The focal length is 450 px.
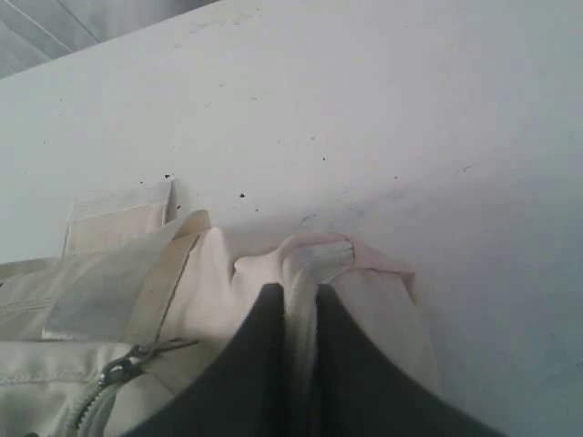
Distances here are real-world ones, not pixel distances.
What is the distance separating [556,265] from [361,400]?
0.286m

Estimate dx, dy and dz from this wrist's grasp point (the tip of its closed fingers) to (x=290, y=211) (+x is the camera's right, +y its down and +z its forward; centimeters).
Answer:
(-0.1, -2.3, 25.7)

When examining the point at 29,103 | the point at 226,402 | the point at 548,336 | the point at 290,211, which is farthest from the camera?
the point at 29,103

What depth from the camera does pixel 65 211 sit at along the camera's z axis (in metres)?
0.456

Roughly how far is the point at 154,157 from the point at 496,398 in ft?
1.152

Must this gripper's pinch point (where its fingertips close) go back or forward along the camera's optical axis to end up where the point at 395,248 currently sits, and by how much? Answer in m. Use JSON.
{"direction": "forward", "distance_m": 0.217}

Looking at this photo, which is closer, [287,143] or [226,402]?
[226,402]

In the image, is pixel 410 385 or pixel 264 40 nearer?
pixel 410 385

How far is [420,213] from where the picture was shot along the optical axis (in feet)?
1.121

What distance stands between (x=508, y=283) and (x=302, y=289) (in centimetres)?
24.4

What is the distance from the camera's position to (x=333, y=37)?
432 mm

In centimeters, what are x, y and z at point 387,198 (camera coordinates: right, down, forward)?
(7.7, -0.1, 35.4)

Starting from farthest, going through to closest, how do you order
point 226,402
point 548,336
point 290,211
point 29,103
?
1. point 29,103
2. point 290,211
3. point 548,336
4. point 226,402

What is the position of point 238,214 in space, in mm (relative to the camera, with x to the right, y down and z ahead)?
(-45, 13, 392)

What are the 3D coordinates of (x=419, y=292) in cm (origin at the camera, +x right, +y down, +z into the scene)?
(9.2, 6.6, 32.0)

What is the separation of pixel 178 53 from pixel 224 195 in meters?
0.191

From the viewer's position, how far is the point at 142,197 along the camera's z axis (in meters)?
0.431

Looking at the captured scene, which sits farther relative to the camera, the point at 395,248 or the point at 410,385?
the point at 395,248

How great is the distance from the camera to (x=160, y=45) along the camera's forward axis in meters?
0.508

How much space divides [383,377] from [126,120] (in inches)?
18.14

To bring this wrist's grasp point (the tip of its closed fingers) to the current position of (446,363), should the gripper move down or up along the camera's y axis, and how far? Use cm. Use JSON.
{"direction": "down", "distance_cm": 7.5}

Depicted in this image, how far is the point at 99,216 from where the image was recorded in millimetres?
437

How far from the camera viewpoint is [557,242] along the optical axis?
0.305m

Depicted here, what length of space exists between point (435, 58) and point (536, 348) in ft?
0.787

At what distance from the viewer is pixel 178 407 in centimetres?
6.8

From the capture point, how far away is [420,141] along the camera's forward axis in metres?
0.364

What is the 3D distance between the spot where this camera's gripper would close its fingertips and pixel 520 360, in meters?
0.230
